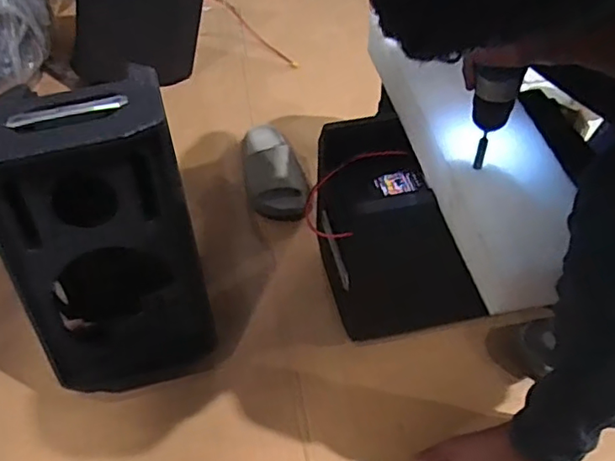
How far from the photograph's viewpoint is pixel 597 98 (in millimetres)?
835

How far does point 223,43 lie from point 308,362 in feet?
3.23

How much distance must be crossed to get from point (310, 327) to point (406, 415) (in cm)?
20.4

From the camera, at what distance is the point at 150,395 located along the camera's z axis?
2.920 ft

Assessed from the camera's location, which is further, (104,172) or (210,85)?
(210,85)

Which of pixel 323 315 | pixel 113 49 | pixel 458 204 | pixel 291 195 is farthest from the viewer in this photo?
pixel 113 49

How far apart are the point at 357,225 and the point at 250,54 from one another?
80.4cm

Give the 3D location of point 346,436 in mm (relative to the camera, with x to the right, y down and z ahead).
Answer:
(57, 304, 844)

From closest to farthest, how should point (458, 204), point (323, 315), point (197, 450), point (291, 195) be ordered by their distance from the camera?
1. point (458, 204)
2. point (197, 450)
3. point (323, 315)
4. point (291, 195)

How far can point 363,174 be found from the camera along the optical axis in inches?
34.08

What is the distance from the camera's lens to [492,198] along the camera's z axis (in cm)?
64.0

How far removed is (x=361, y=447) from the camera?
83.9 cm

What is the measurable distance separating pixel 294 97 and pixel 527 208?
883mm

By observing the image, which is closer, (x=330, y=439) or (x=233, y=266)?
(x=330, y=439)

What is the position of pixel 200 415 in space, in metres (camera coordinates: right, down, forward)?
(-0.165, 0.286, 0.869)

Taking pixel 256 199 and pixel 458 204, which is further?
pixel 256 199

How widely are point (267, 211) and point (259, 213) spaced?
1.9 cm

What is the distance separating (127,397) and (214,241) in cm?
33.8

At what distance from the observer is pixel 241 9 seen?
1709mm

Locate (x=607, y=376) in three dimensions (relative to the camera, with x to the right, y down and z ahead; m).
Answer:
(0.289, 0.141, 0.569)

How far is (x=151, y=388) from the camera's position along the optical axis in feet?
2.94

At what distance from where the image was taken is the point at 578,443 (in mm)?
663

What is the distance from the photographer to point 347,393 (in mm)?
876
